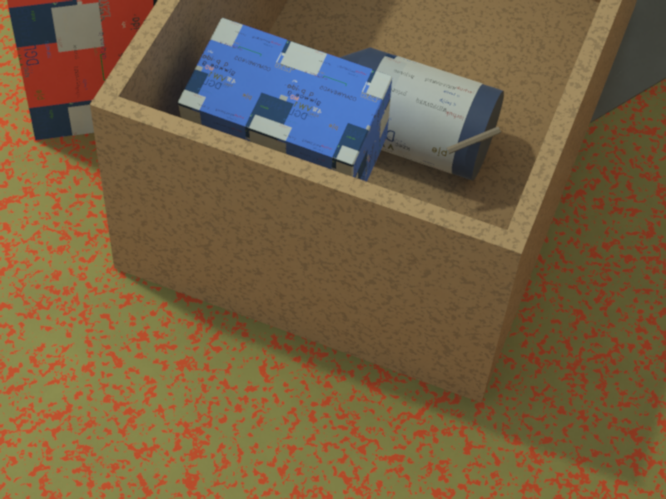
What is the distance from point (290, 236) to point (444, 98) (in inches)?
7.18

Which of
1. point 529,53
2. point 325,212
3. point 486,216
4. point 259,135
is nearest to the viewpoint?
point 325,212

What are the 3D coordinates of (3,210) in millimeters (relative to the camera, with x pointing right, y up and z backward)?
(-226, 27, -995)

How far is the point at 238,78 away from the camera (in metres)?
0.890

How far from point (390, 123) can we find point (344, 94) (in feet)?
0.344

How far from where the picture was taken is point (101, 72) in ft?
3.235

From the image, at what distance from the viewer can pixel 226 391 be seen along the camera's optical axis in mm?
924

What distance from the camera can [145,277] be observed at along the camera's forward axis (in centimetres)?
96.4

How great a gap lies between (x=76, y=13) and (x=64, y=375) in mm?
233

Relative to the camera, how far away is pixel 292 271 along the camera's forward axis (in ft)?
2.912

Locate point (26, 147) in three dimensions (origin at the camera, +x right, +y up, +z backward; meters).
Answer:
(-0.217, 0.072, -1.027)

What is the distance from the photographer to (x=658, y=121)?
1.065m

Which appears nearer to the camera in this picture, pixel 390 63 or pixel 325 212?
pixel 325 212

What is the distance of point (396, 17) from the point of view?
3.629 ft

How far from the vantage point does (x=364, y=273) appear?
0.859m

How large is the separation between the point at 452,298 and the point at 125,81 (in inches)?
9.00

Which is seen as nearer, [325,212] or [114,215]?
[325,212]

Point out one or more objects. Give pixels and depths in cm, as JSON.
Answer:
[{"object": "box", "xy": [290, 99], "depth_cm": 88.4}]
